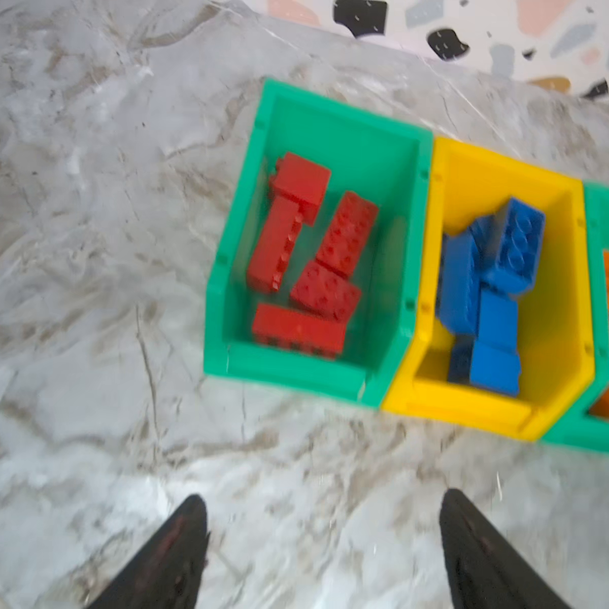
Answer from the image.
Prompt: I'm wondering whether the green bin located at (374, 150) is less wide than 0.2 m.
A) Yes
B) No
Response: A)

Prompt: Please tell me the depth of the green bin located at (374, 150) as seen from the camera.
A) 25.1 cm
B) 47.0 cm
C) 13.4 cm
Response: A)

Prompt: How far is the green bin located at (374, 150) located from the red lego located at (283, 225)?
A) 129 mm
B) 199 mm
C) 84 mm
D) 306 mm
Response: C)

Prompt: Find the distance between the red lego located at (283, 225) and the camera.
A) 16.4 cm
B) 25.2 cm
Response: B)

